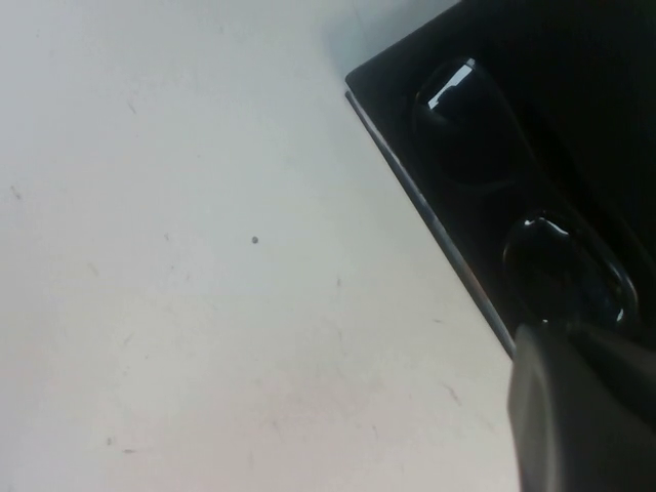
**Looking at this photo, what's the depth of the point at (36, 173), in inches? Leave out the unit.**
13.4

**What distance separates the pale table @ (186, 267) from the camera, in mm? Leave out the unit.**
321

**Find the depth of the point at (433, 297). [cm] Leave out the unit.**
29.3

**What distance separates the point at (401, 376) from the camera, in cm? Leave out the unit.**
29.5

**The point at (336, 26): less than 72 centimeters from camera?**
Yep

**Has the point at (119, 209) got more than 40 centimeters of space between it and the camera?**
Nope

